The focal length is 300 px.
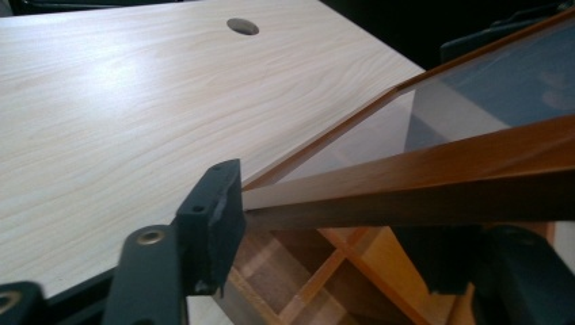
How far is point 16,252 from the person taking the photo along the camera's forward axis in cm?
17.9

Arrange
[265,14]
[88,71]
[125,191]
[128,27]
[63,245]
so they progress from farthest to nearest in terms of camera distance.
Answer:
[265,14], [128,27], [88,71], [125,191], [63,245]

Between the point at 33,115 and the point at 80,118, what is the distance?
0.034 meters

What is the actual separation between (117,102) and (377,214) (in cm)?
28.6

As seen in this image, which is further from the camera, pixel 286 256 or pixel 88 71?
pixel 88 71

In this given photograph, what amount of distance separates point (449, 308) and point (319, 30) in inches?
17.80

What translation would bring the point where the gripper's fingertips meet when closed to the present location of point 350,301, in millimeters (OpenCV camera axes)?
(35, 91, 96)

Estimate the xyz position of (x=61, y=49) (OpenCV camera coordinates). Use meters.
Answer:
(-0.234, -0.117, 0.302)

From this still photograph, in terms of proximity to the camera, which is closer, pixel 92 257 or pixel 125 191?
pixel 92 257

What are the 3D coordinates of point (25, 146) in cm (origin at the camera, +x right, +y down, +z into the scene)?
(-20.1, -1.2, 22.3)

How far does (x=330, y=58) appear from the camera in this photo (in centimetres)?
45.8

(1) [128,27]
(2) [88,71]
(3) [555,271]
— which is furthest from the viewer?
(1) [128,27]

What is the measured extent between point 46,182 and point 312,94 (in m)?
0.286

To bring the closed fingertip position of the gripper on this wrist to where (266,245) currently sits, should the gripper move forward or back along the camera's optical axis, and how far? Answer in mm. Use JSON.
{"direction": "forward", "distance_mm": 112}

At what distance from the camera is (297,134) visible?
32.2cm

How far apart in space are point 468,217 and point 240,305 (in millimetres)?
136

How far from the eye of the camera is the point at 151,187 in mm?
232

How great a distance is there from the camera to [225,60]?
0.373 meters

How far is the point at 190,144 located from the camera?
27.1 centimetres

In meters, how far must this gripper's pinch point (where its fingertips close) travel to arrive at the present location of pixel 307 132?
0.220

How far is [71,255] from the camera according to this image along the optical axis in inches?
7.31

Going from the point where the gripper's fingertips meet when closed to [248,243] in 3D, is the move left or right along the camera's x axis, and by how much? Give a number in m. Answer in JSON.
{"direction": "left", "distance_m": 0.039}

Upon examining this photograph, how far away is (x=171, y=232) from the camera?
7.0 centimetres

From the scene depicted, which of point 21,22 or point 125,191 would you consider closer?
point 125,191

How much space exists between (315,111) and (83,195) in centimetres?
24.8

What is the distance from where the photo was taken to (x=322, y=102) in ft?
1.230

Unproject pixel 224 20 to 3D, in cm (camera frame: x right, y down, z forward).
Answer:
(-9.5, -21.2, 43.8)
